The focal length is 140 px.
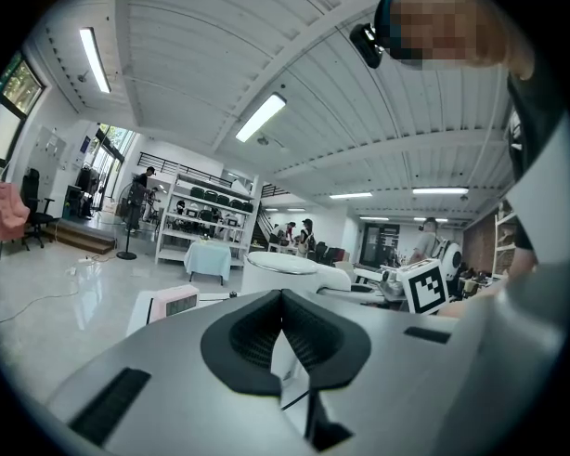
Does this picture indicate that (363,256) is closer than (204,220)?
No

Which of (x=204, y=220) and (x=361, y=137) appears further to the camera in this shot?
(x=204, y=220)

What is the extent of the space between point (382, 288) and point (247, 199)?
3.667 meters

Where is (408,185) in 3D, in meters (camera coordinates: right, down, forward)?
(3.036, -1.030, 2.735)

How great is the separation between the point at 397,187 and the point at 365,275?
2.702m

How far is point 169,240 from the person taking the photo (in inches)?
122.34

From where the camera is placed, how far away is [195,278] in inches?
83.00

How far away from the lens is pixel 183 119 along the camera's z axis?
1.880 meters

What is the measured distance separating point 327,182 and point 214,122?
3145mm

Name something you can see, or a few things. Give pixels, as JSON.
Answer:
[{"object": "kettle", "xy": [282, 270]}]

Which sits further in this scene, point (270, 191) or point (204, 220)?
point (270, 191)

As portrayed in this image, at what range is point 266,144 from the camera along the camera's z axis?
2.059m

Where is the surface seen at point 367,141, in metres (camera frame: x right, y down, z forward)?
(1.383, -1.432, 1.925)

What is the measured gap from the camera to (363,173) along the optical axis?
9.513ft

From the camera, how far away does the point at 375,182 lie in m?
3.127

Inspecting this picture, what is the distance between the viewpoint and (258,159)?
3289 mm

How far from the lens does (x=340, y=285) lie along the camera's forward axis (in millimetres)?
213

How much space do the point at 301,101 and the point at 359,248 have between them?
212.09 inches
